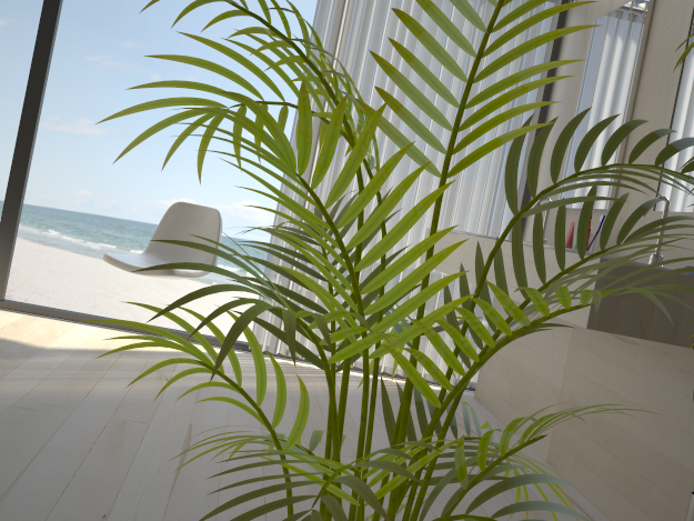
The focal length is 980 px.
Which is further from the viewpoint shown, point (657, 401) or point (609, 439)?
point (609, 439)

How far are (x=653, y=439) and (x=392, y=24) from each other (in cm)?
266

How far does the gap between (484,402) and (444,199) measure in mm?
1016

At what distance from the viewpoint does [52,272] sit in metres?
14.7

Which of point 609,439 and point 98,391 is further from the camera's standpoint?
point 98,391

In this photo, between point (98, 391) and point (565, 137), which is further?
point (98, 391)

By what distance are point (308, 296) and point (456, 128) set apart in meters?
3.78

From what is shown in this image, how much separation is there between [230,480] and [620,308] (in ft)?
3.68

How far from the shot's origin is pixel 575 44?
470 centimetres

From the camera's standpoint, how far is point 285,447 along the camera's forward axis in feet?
3.76

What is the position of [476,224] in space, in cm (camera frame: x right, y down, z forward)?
(64, -18, 485)

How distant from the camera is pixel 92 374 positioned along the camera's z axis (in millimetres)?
3674

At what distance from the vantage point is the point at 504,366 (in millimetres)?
4410

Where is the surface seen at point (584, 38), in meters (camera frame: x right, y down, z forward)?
(1.12, -1.05, 4.58)

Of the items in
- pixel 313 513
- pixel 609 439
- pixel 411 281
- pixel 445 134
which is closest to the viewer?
pixel 313 513

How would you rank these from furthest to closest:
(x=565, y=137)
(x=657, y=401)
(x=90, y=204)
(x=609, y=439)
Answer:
(x=90, y=204), (x=609, y=439), (x=657, y=401), (x=565, y=137)

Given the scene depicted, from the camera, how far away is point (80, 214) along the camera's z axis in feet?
48.3

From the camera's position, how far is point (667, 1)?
3634mm

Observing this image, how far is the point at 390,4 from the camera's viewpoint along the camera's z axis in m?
4.79

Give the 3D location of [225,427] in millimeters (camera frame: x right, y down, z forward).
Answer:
(-394, 544, 3255)

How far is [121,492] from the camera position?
240 centimetres

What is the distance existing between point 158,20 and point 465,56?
10794 millimetres

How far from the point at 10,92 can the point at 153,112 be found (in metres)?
2.01
